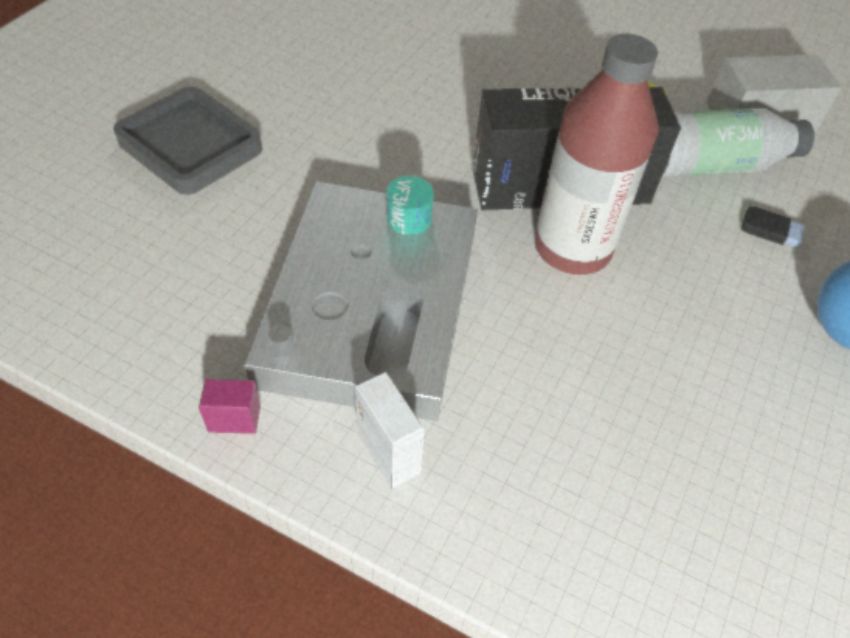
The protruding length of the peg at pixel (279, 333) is 1.6 centimeters.
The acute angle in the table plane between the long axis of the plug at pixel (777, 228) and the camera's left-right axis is 24 deg.
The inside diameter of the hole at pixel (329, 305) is 2.3 centimeters.
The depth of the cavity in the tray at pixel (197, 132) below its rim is 0.8 centimeters.
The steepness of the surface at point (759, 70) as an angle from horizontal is 0 deg.
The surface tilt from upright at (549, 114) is 90 deg.
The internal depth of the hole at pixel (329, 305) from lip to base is 0.3 centimeters.
